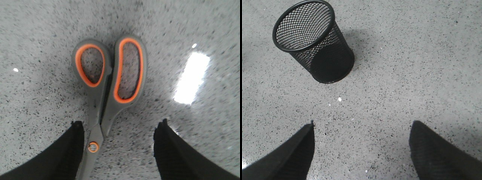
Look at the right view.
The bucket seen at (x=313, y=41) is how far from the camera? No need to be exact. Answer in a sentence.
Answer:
I'd estimate 222 millimeters.
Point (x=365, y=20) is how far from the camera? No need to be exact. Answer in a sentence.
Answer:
I'd estimate 354 millimeters.
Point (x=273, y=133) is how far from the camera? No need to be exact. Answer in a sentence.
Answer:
I'd estimate 293 millimeters.
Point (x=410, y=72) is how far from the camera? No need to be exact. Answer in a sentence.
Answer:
I'd estimate 279 millimeters.
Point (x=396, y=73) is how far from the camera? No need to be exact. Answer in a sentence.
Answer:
I'd estimate 284 millimeters.
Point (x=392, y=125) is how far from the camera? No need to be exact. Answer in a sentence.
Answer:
I'd estimate 250 millimeters.
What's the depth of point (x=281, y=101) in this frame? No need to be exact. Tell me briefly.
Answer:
Somewhere near 318 millimeters.
